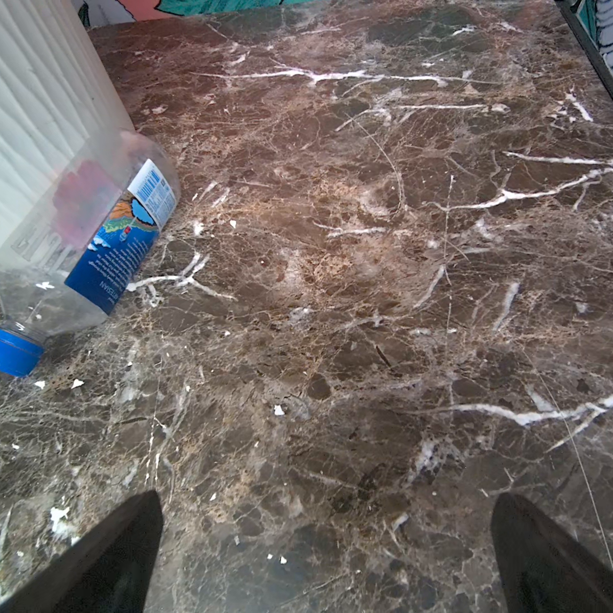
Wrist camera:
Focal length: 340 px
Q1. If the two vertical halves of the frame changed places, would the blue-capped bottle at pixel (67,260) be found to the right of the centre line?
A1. Yes.

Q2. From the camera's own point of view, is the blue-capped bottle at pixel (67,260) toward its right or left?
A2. Left.

